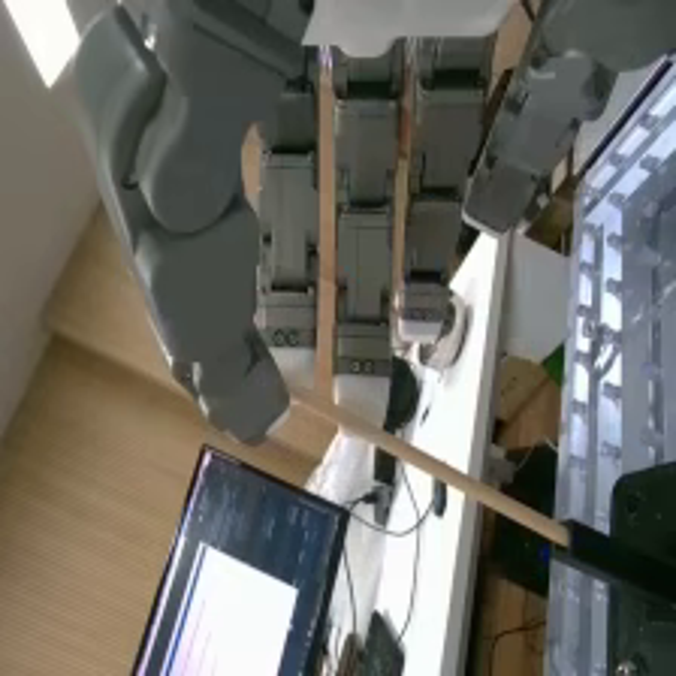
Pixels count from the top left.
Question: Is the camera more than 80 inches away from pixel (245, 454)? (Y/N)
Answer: Y.

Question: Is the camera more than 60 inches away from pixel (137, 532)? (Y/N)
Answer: Y.

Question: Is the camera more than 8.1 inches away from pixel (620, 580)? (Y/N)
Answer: N.

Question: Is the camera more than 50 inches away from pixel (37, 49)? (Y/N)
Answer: Y.

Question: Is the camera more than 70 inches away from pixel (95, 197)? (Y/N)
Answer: Y.

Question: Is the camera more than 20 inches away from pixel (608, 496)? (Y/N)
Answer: N.

